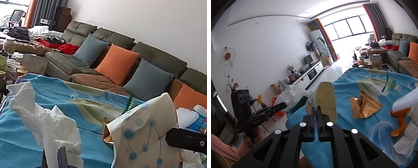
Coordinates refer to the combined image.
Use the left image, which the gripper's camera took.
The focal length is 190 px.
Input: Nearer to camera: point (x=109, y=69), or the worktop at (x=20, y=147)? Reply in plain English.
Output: Looks like the worktop at (x=20, y=147).
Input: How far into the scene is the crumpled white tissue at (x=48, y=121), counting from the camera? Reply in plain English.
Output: About 0.13 metres from the camera.
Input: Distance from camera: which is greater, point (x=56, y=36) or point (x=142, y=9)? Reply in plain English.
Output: It would be point (x=56, y=36).
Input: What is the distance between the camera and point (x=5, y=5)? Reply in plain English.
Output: About 3.90 metres.
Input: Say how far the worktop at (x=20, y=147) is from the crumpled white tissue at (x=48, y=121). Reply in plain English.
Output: Around 0.14 metres, point to point.
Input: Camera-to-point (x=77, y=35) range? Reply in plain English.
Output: 2.81 metres from the camera.
